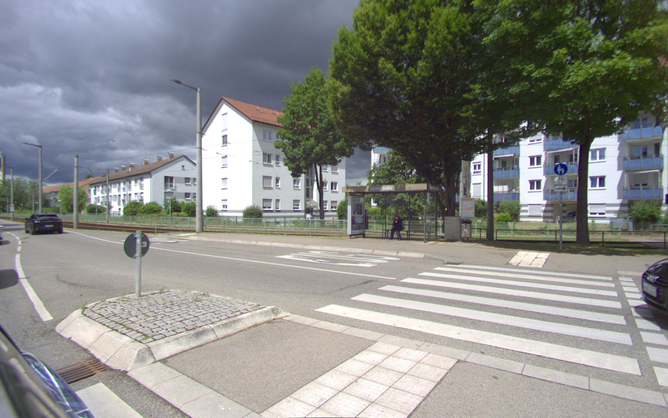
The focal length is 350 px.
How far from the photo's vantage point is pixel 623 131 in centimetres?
1239

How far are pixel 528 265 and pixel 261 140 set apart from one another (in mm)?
35747

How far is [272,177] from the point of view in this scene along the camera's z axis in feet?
140

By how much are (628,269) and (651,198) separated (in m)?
30.5

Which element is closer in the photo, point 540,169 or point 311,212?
point 540,169

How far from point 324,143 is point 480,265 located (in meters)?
24.6

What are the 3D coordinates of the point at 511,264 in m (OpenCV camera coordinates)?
(5.25, 1.58, 9.96)

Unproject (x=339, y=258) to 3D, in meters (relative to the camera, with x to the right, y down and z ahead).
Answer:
(0.35, 1.62, 11.37)

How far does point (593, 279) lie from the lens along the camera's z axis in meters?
7.67

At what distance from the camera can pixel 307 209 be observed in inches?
1876

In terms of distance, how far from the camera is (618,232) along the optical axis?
2740 cm

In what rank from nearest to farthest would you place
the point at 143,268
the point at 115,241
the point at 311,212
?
the point at 143,268
the point at 115,241
the point at 311,212

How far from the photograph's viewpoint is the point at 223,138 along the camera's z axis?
44.9 meters

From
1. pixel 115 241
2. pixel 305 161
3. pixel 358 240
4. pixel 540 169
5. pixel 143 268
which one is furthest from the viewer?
pixel 540 169

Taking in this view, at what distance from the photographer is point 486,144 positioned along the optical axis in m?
15.5

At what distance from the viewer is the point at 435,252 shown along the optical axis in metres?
11.8

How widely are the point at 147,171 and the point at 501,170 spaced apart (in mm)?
56169

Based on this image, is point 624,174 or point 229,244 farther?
point 624,174

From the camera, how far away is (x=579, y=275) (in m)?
8.14

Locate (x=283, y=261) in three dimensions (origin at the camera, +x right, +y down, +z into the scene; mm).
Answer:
(-1418, 1611, 10712)

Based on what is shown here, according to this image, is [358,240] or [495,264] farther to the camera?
[358,240]

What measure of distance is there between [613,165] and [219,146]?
4404 cm

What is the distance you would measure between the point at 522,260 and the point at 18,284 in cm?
1285
